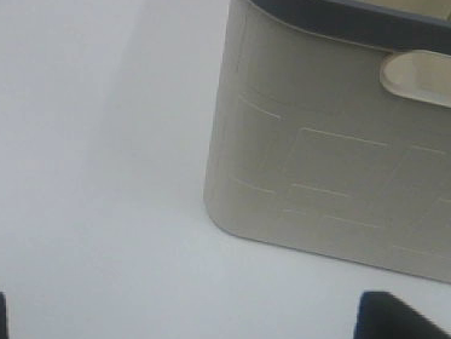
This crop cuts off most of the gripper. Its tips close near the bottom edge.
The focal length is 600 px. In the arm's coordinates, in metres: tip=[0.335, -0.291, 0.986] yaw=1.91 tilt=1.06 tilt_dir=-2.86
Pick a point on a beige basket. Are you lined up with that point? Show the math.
Beige basket: at (337, 173)
Going straight down, the gripper lands: below the picture
Error right in the picture ~ 0.114 m
Error up in the picture ~ 0.177 m
Picture right, in the arm's axes = (cos(yaw), sin(yaw)) = (cos(1.91), sin(1.91)) = (-0.333, 0.943)
Picture up, in the arm's axes = (-sin(yaw), cos(yaw)) = (-0.943, -0.333)
Move = error right * picture right + error up * picture up = 0.114 * (-0.333, 0.943) + 0.177 * (-0.943, -0.333) = (-0.205, 0.049) m
Goal = tip + move = (0.335, -0.291) + (-0.205, 0.049) = (0.130, -0.242) m
Length of the move = sqrt((-0.205)**2 + 0.049**2) = 0.211 m
Lined up (within 0.02 m)? 0.211 >= 0.02, so no
